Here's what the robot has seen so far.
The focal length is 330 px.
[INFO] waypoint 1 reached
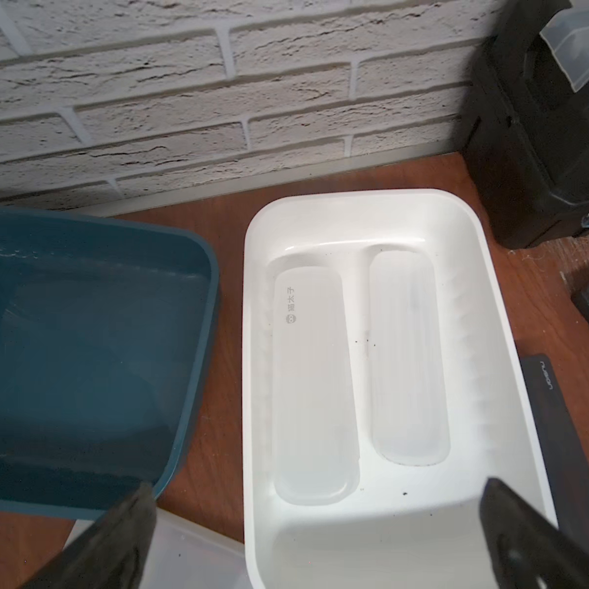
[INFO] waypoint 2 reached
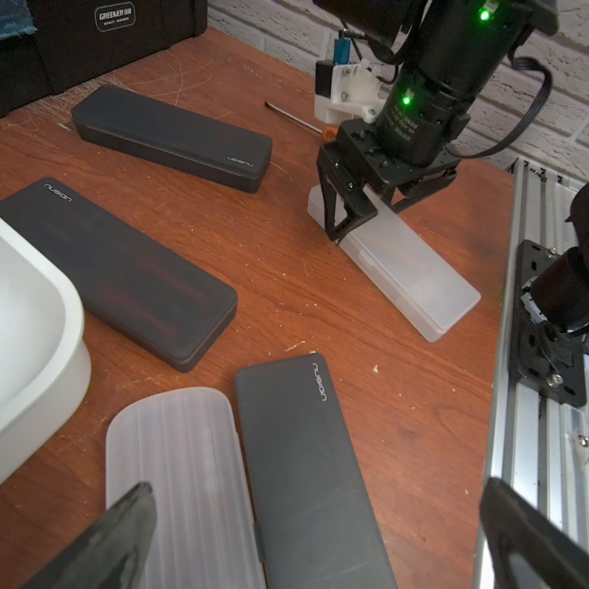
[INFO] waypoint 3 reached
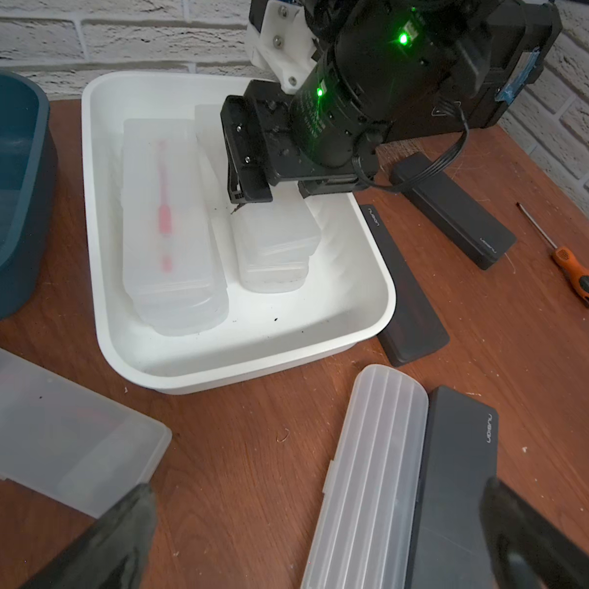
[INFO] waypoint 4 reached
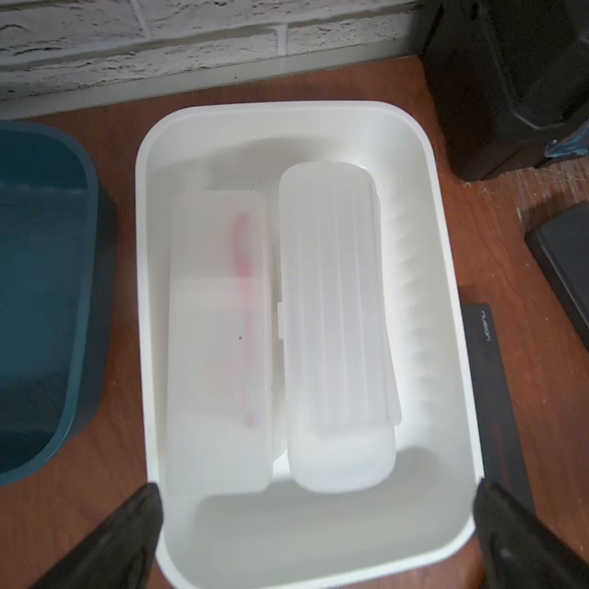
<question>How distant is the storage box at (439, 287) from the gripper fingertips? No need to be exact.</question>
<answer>About 9 inches</answer>
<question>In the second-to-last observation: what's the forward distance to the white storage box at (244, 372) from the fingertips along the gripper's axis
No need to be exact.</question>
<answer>About 5 inches</answer>
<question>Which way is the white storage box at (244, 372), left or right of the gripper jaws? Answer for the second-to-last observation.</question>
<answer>Left</answer>
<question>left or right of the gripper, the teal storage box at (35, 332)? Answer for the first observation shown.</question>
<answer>Left</answer>
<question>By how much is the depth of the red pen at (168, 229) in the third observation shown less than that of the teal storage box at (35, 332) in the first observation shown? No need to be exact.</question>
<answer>3 inches</answer>
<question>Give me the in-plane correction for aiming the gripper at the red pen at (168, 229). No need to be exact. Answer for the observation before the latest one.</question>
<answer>Left: 5 inches and up: 0 inches</answer>
